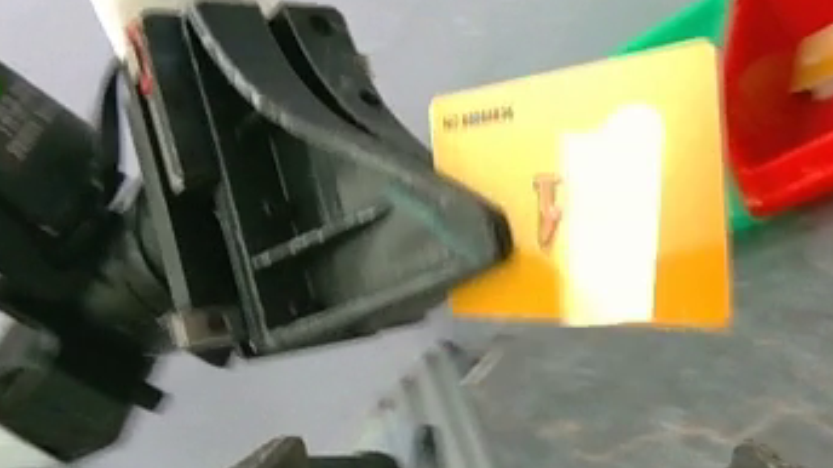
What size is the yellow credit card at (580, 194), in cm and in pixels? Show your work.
Actual span ≈ 5.4 cm
Edges: (573, 68), (588, 322)
Apparent span = √((588 − 573)² + (322 − 68)²) = 254 px
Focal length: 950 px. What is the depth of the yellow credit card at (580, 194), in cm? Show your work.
Depth = focal length × actual span ÷ apparent span = 950 × 5.4 ÷ 254 = 20.2 cm
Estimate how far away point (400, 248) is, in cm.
23.8
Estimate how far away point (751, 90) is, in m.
0.58
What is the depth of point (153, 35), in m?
0.26
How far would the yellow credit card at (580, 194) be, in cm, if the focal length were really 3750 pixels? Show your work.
Depth = focal length × actual span ÷ apparent span = 3750 × 5.4 ÷ 254 = 79.7 cm
